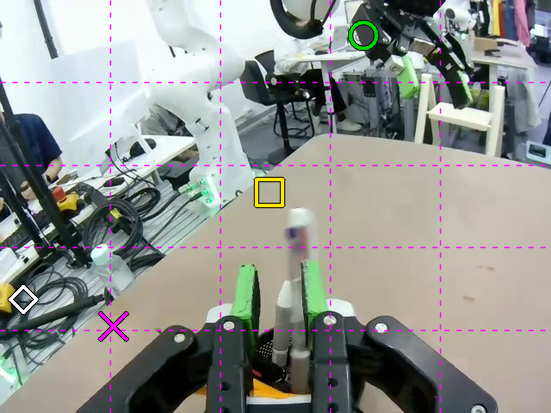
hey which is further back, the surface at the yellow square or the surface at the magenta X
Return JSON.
{"answer": "surface at the yellow square"}
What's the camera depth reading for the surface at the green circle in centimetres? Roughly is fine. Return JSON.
{"answer_cm": 25}
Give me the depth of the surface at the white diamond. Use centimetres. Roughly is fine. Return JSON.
{"answer_cm": 61}
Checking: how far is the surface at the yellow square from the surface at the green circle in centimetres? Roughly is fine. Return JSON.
{"answer_cm": 33}
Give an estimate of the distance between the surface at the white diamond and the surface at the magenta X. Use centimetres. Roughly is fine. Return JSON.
{"answer_cm": 53}
